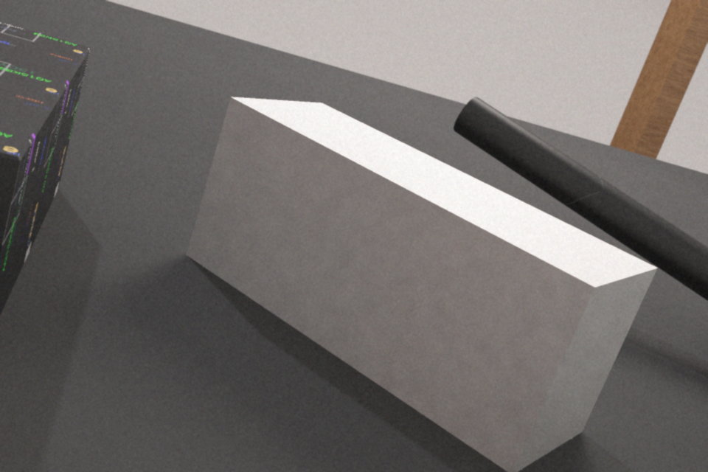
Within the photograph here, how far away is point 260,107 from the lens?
14.05 inches

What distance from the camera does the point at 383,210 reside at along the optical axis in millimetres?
319

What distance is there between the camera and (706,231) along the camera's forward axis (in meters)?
0.770

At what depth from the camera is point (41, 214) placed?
1.134 ft

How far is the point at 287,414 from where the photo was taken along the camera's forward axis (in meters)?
0.288

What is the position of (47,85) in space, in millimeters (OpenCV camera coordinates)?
(-101, -50, 307)

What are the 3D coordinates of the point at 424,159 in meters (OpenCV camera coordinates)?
(0.028, -0.030, 0.363)

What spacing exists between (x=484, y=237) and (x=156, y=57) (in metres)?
0.487

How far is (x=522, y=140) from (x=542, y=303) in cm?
20.9

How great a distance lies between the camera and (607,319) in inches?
11.87

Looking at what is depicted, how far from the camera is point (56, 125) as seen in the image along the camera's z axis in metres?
0.313

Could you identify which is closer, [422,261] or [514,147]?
[422,261]

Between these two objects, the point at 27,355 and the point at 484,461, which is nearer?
the point at 27,355

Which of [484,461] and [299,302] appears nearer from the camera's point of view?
[484,461]

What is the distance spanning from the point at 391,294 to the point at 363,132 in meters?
0.083

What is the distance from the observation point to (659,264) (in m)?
0.461

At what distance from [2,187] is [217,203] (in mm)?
133

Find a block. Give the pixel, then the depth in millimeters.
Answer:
(418, 274), 312 millimeters
